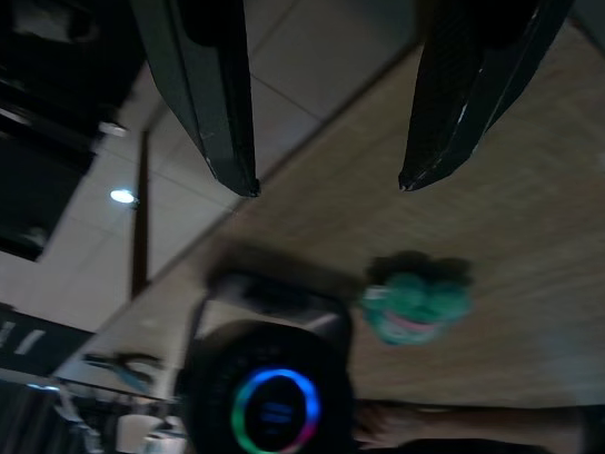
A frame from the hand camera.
Would you mind estimating how wide the teal plush charm is, in cm? Round it.
Looks like 7 cm.

Report the depth value at the teal plush charm. [cm] Round it.
Estimated at 30 cm.

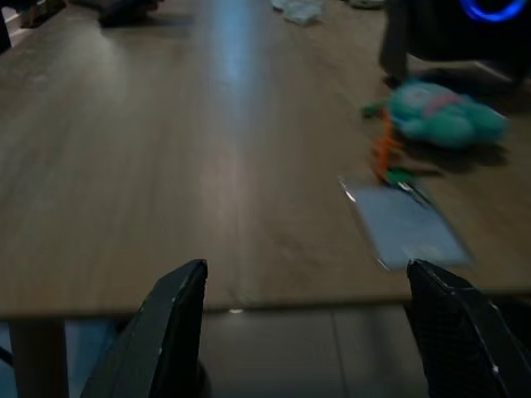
Report the depth value at the teal plush. [cm] Round it.
Estimated at 39 cm.

